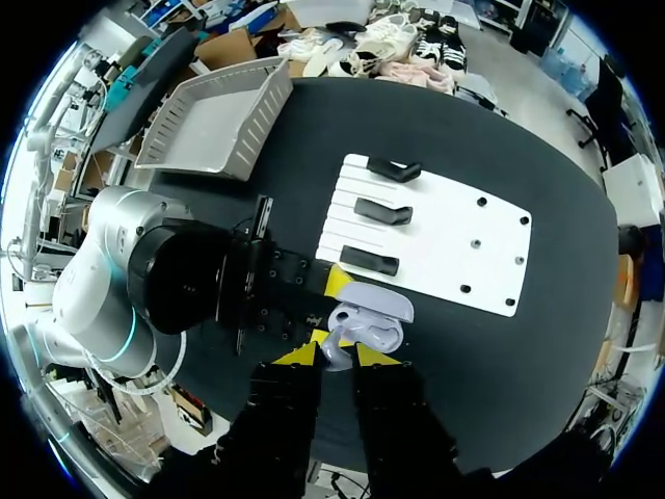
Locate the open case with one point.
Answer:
[368, 316]

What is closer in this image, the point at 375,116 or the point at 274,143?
the point at 375,116

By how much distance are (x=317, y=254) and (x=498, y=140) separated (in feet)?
1.16

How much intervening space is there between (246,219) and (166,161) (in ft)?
1.13

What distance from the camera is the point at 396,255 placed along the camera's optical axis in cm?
26.9

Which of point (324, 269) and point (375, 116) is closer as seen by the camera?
point (324, 269)

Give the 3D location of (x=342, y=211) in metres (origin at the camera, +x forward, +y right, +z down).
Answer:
(0.284, 0.007, -0.065)

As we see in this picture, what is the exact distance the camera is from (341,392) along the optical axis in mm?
282

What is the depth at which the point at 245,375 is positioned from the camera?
0.31 meters

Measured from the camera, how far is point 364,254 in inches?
9.95

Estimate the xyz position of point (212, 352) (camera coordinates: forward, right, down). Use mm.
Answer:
(325, -225, 166)

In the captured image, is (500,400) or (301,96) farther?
(301,96)

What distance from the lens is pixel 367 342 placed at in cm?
13.3

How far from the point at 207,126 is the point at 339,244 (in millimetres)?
411

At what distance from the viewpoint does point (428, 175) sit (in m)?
0.26

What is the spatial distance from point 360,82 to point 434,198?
0.26 meters

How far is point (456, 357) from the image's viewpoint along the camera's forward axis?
254mm

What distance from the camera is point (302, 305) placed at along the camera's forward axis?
156 mm
